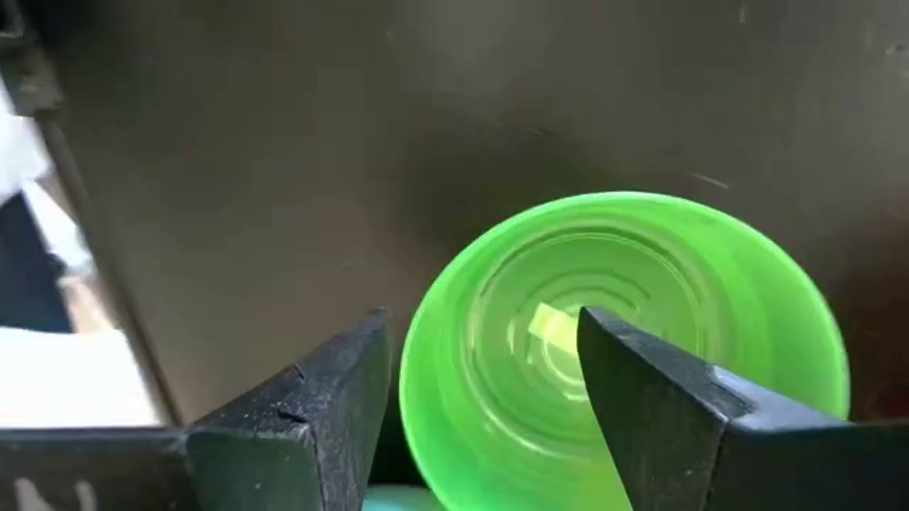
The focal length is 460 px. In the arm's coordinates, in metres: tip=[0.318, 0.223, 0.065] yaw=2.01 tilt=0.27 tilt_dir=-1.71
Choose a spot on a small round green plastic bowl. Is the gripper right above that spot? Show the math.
Small round green plastic bowl: pixel (665, 291)
Going straight down, the gripper lands at: (520, 273)
Gap right in the image ≈ 0.050 m
Gap up in the image ≈ -0.005 m
Image right, in the arm's axes = (cos(yaw), sin(yaw)) = (cos(2.01), sin(2.01)) = (-0.425, 0.905)
Image up, in the arm's axes = (-sin(yaw), cos(yaw)) = (-0.905, -0.425)
Move = gap right * image right + gap up * image up = 0.050 * (-0.425, 0.905) + (-0.005) * (-0.905, -0.425) = (-0.017, 0.047) m
Goal = tip + move = (0.318, 0.223) + (-0.017, 0.047) = (0.301, 0.270) m
Length of the move = sqrt((-0.017)^2 + 0.047^2) = 0.050 m
Lined up (within 0.02 m)? 0.050 >= 0.02, so no
